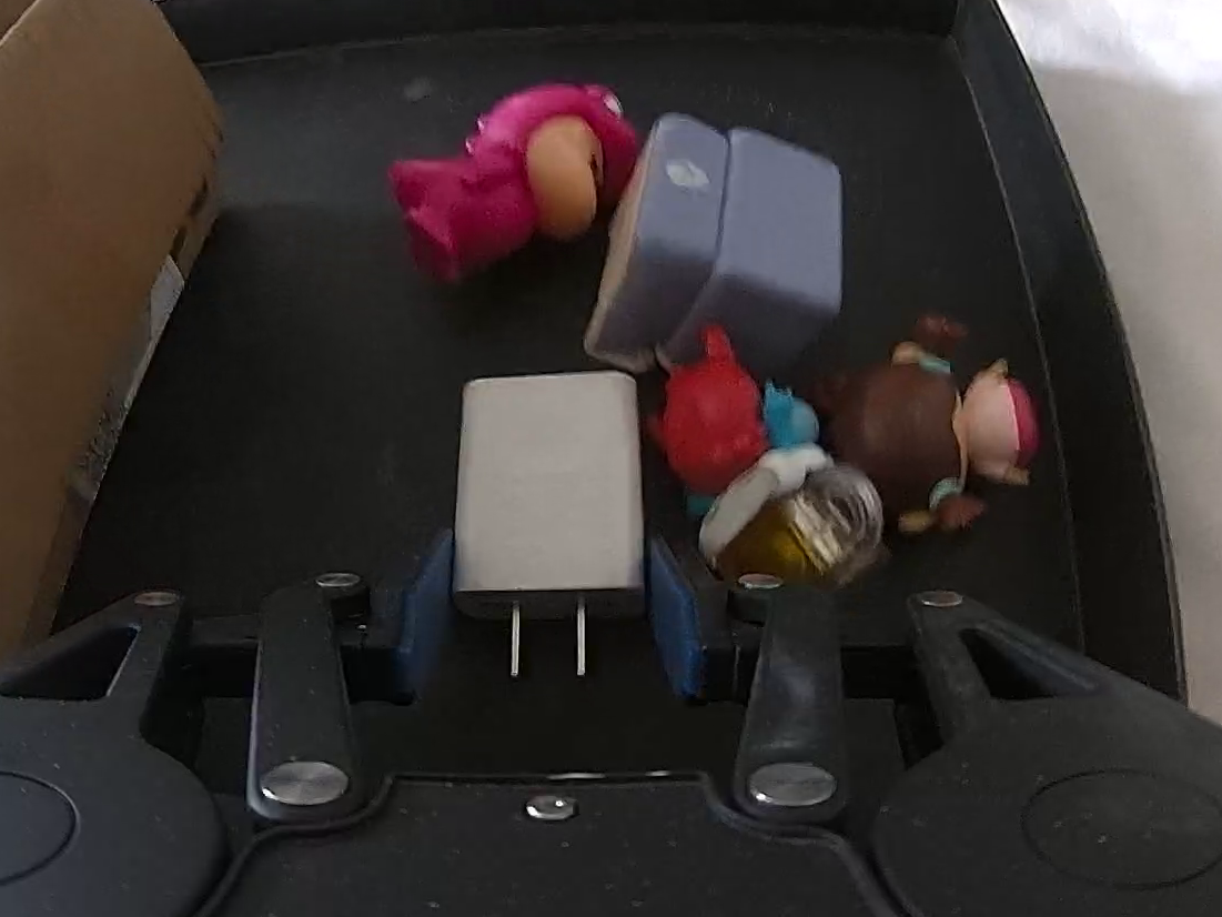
[request] To push the black tray at (291,439) aside, should the gripper travel along the left or right part of the frame?
(a) right
(b) left
[reply] (b) left
[request] For a person standing where the camera is and facing the same way, which hand, right or left, is farther from the black tray at (291,439)?
(a) left
(b) right
[reply] (b) right
